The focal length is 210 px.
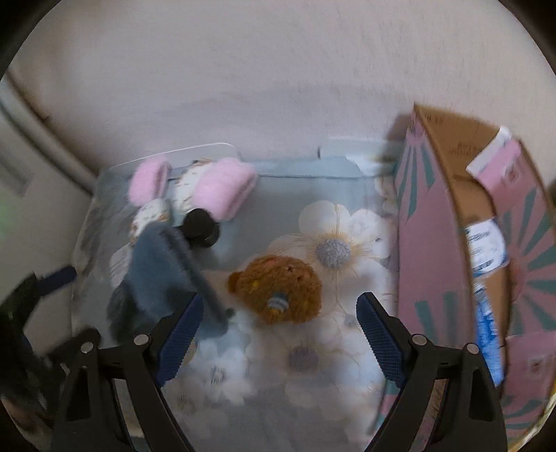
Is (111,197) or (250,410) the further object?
(111,197)

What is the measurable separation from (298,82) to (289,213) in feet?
0.427

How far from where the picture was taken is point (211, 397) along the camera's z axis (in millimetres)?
150

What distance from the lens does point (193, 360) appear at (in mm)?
168

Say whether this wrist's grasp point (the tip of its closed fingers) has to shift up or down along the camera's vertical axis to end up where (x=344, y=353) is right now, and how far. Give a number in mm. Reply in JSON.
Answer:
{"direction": "down", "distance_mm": 65}

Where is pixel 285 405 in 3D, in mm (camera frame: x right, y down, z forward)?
(6, 150, 140)

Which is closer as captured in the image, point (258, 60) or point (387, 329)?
point (387, 329)

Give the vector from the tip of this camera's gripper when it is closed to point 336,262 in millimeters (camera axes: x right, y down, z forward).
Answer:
(52, -9, 58)

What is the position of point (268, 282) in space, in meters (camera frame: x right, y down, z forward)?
(-0.007, 0.038, 0.159)

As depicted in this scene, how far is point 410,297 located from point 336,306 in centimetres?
6.5

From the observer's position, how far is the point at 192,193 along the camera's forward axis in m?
0.234

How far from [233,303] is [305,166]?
0.538 ft

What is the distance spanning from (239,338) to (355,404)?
0.400 feet

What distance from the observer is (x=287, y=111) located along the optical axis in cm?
18.9

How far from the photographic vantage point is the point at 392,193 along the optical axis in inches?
8.21

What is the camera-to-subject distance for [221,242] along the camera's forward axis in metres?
0.211

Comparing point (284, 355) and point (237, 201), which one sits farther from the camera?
point (237, 201)

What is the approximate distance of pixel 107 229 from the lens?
245 mm

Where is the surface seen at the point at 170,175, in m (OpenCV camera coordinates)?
(-0.145, -0.078, 0.257)

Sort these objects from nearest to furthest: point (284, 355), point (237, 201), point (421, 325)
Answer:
point (421, 325), point (284, 355), point (237, 201)

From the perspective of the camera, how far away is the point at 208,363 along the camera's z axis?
6.51 inches

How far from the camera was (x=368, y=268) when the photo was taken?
18.1 centimetres

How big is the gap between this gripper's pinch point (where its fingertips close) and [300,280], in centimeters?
3.2

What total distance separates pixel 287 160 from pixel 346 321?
181 millimetres

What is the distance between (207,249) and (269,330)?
10.0 cm

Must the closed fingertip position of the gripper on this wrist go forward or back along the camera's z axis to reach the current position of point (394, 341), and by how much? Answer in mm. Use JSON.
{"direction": "back", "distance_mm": 61}

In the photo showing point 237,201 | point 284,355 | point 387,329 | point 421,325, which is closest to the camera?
point 387,329
